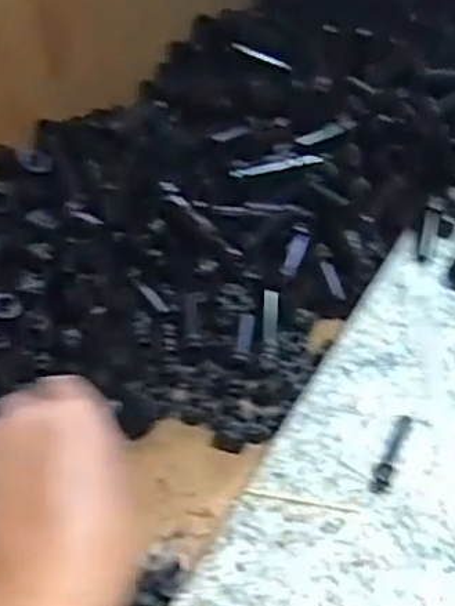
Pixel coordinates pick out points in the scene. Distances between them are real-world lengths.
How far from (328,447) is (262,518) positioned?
0.05 metres

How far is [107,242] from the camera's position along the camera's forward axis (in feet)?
1.68

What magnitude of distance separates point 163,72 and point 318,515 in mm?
419

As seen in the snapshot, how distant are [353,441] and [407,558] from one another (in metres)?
0.07

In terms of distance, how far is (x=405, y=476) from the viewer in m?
0.40

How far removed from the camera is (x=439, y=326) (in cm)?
47.0

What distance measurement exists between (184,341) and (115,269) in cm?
6.4

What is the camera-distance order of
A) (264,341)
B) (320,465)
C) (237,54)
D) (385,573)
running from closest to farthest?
(385,573) < (320,465) < (264,341) < (237,54)

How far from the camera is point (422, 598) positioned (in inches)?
14.08

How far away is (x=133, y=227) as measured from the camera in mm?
518

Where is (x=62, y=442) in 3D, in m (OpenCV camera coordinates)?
(-0.066, 0.056, 0.325)

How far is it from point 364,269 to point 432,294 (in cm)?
4.4

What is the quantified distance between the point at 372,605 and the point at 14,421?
0.18 meters

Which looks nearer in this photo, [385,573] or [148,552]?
[385,573]

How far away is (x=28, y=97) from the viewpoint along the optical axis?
0.56 metres

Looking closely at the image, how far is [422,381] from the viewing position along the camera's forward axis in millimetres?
440

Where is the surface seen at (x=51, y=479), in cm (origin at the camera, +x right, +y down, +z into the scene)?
(-6.8, 6.9, 31.6)

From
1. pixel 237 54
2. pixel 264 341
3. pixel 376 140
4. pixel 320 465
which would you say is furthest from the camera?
pixel 237 54

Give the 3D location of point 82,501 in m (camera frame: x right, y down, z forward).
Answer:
(-0.057, 0.078, 0.314)

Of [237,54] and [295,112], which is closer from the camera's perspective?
[295,112]

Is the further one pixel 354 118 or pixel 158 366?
pixel 354 118

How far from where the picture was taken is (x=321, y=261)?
51.0cm

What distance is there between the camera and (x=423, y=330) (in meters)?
0.47
